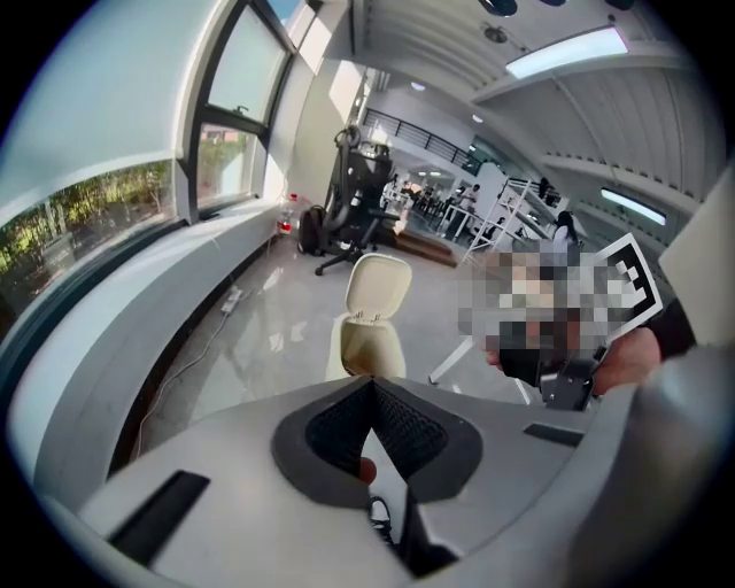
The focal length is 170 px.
**Question:** Camera distance of the surface at [445, 279]? In cm, please.
**Answer:** 217 centimeters.

**Question:** closest to cam between the surface at [463, 264] and the surface at [276, 325]?
**Answer:** Should be the surface at [276, 325].

**Question:** Quick one: depth of the bin? In cm, please.
**Answer:** The bin sits about 69 centimeters away.

